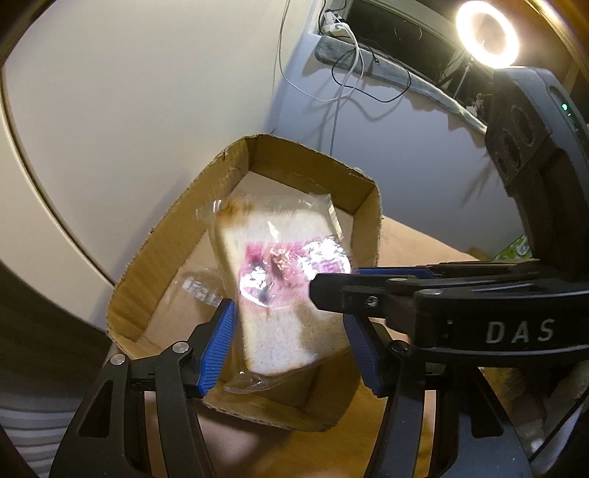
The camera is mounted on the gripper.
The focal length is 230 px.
<question>How far is the spot at column 284, row 418 from where the picture was taken?
a: 26.9 cm
b: 129.4 cm
c: 12.2 cm
d: 58.9 cm</question>
<answer>c</answer>
<question>How far is the spot at column 385, row 224 from where the picture was taken?
a: 30.8 cm
b: 63.2 cm
c: 44.1 cm</question>
<answer>a</answer>
<question>How far is the spot at column 193, row 112 from where the picture was taken?
a: 38.1 cm
b: 19.1 cm</question>
<answer>b</answer>
<question>How far is the spot at column 187, row 107 from where the picture was taken?
a: 17.7 cm
b: 9.8 cm</question>
<answer>a</answer>
<question>How far is the spot at column 157, row 181 from where the picture was taken?
a: 8.6 cm
b: 40.0 cm
c: 18.6 cm</question>
<answer>c</answer>
<question>How far is the spot at column 203, row 245 from where the picture was taken?
a: 22.0 cm
b: 36.4 cm
c: 60.2 cm</question>
<answer>a</answer>
